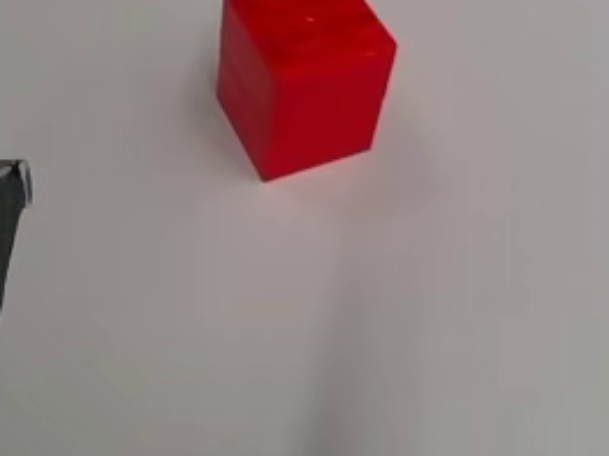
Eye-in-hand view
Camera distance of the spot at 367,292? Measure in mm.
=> 209 mm
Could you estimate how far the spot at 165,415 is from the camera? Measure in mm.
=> 185 mm
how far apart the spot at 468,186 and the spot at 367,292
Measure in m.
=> 0.043 m
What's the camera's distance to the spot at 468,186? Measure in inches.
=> 9.1 in
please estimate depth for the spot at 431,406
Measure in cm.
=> 19.4 cm
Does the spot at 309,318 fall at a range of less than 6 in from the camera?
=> no
